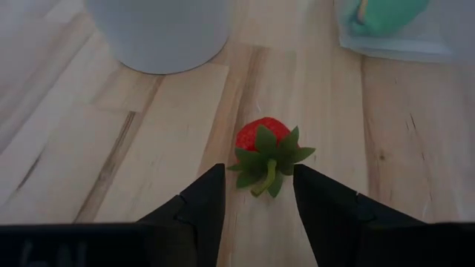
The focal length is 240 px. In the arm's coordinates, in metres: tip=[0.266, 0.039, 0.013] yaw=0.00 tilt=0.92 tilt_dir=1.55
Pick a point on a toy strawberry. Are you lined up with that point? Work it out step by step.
Toy strawberry: pixel (265, 151)
Spot straight below the gripper: (260, 184)
Gap right in the image ~ 0.002 m
Gap up in the image ~ 0.012 m
Image right, in the arm's axes = (cos(yaw), sin(yaw)) = (cos(0.00), sin(0.00)) = (1.000, 0.000)
Image up, in the arm's axes = (-sin(yaw), cos(yaw)) = (0.000, 1.000)
Move = gap right * image right + gap up * image up = 0.002 * (1.000, 0.000) + 0.012 * (0.000, 1.000) = (0.002, 0.012) m
Goal = tip + move = (0.266, 0.039) + (0.002, 0.012) = (0.268, 0.051) m
Distance to move = sqrt(0.002**2 + 0.012**2) = 0.012 m
Lined up (within 0.02 m)? 0.012 < 0.02, so yes
